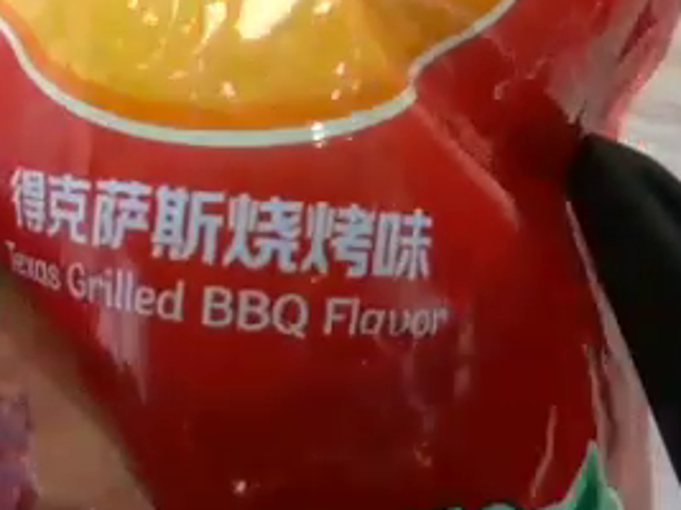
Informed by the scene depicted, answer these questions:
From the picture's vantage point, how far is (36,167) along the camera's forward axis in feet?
0.271

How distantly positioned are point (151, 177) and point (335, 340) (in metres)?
0.024

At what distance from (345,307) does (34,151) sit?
0.117 feet

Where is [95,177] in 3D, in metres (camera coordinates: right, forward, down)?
(-0.025, 0.081, -0.008)

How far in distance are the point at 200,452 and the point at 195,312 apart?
1.4cm

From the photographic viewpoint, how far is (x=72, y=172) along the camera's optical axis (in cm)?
8.2

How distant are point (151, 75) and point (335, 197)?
0.022 meters

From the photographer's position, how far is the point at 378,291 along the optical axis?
0.085m

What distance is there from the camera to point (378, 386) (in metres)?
0.086

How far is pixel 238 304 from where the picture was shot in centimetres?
8.2

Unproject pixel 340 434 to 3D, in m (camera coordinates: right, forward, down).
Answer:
(0.000, 0.085, 0.018)

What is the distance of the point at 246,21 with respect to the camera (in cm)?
8.0

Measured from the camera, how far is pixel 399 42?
8.4cm

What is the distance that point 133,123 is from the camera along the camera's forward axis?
80mm

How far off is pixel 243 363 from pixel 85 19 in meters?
0.038

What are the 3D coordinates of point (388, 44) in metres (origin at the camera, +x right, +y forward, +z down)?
(0.004, 0.083, -0.021)

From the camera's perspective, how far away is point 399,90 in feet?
0.277
